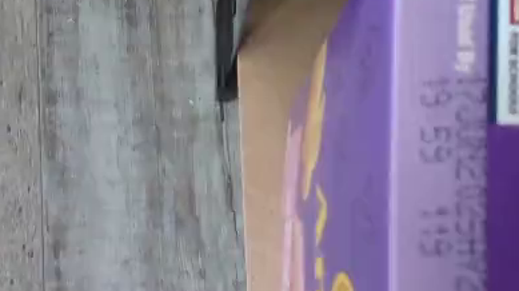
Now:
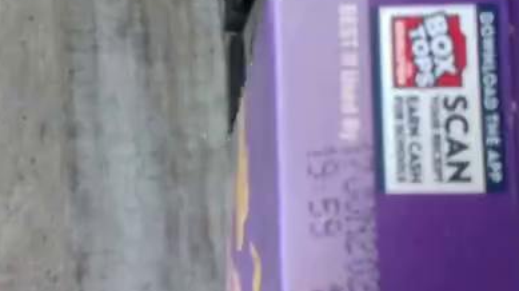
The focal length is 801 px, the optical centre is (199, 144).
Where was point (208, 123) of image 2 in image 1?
[195, 88]
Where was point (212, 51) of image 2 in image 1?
[201, 11]
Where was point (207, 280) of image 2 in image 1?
[192, 256]
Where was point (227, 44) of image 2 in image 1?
[215, 4]
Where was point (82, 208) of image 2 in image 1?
[60, 179]
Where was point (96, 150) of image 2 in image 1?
[76, 117]
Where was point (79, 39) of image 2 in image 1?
out of view
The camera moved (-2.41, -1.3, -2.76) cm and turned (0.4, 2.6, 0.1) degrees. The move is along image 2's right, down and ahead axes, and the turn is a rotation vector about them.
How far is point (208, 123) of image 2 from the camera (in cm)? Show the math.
In image 1: (195, 88)
Lens distortion: small
Corrected for the turn = (195, 88) rotated by (-0.4, -2.6, -0.1) degrees = (159, 94)
Shift in x = 159 - 208 = -49 px
Pixels from centre = 159 - 199 = -40 px
Depth = (focal length · move right - pixels from centre · move ahead) / shift = (801 · (-2.41) - (-40) · (-2.76)) / (-49) = (-1930.41 - 110.4) / (-49) = -2040.81 / (-49) = 41.6 cm
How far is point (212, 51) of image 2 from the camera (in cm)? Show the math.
In image 1: (201, 11)
Lens distortion: small
Corrected for the turn = (201, 11) rotated by (-0.4, -2.6, -0.1) degrees = (164, 17)
Shift in x = 164 - 212 = -48 px
Pixels from centre = 164 - 199 = -35 px
Depth = (focal length · move right - pixels from centre · move ahead) / shift = (801 · (-2.41) - (-35) · (-2.76)) / (-48) = (-1930.41 - 96.6) / (-48) = -2027.01 / (-48) = 42.2 cm
